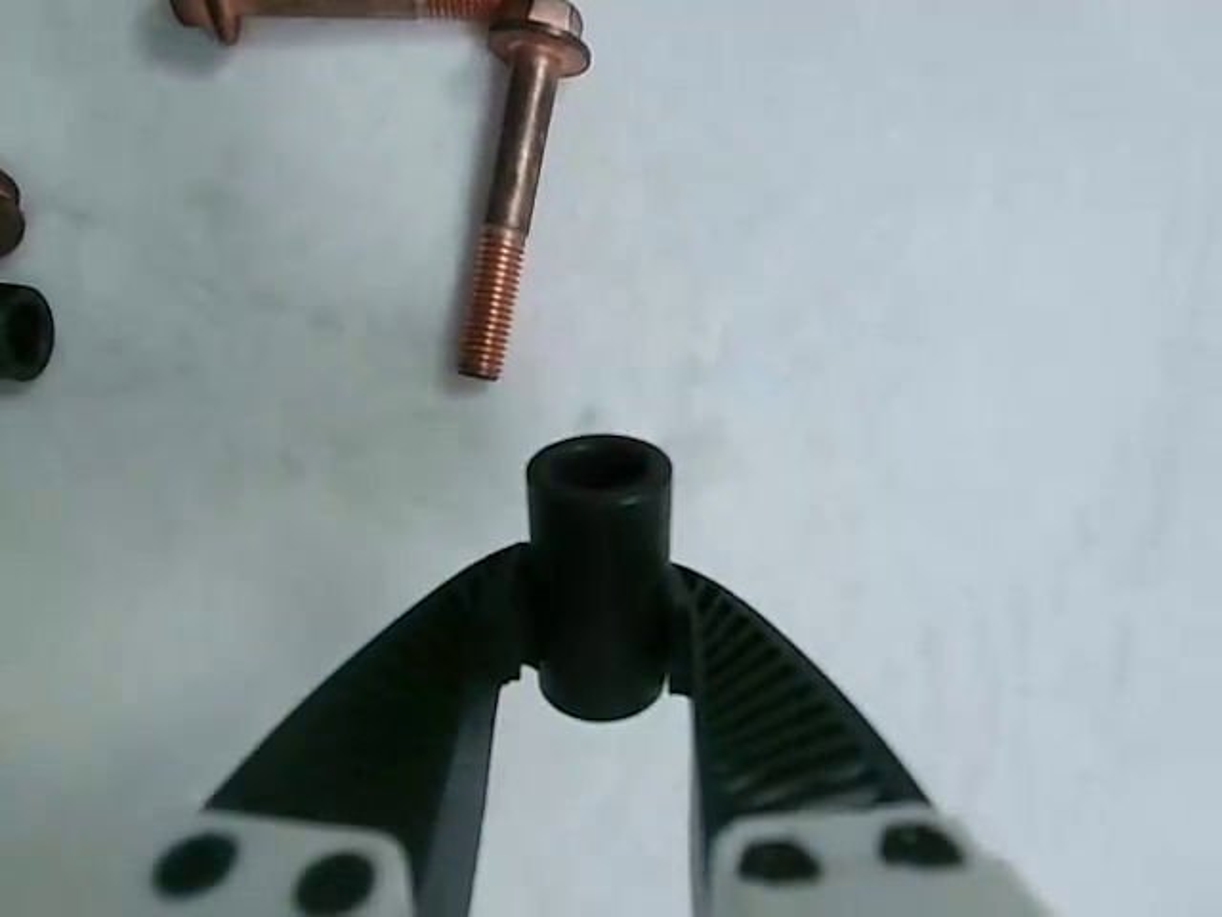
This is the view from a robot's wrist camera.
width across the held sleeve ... 2.0 centimetres.
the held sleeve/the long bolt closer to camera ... The held sleeve.
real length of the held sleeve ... 4.3 centimetres.
